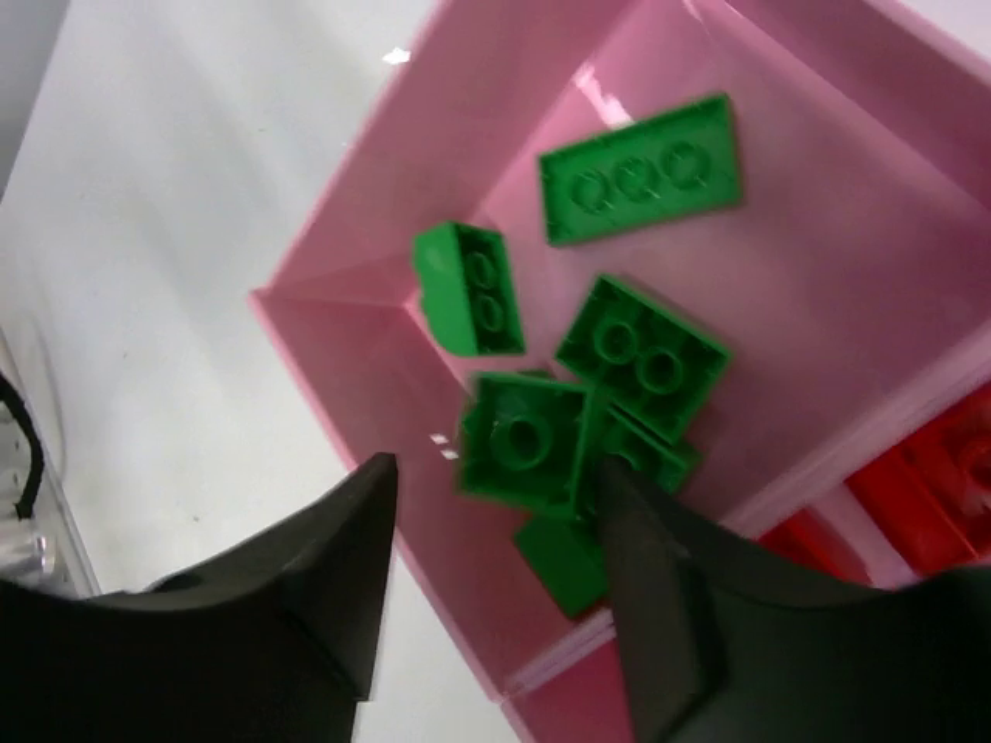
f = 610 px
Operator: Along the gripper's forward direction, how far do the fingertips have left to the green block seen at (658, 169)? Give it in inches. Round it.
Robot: approximately 4 inches
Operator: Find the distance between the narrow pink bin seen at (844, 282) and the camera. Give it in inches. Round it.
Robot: approximately 7 inches
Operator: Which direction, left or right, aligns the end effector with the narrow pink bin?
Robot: right
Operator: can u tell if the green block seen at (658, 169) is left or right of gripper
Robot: right
